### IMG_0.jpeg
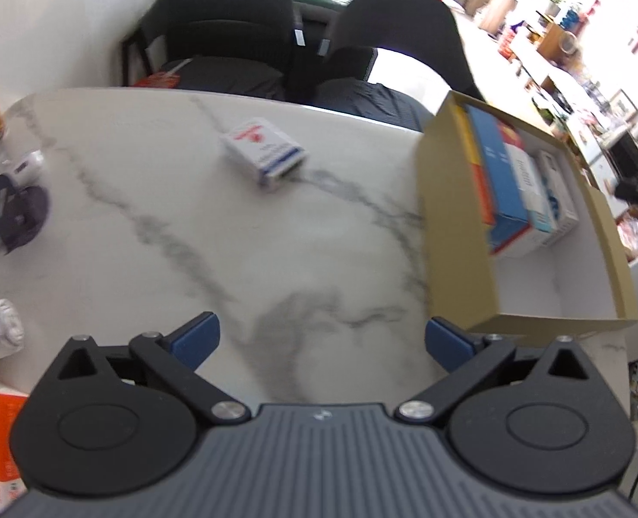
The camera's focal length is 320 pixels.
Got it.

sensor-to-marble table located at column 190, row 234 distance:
12.3 in
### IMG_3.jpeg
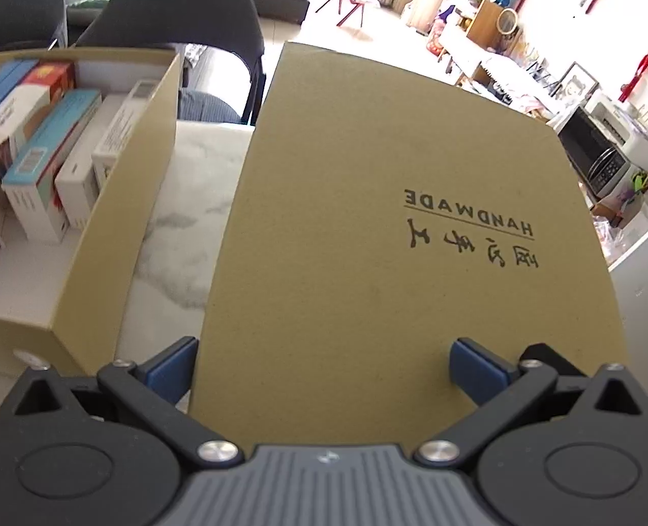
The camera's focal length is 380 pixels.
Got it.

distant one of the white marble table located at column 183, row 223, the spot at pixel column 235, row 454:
The white marble table located at column 183, row 223
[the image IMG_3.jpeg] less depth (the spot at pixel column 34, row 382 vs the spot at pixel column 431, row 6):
The spot at pixel column 34, row 382
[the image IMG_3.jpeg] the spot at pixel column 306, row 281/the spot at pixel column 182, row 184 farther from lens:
The spot at pixel column 182, row 184
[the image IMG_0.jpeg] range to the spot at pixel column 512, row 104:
83.5 in
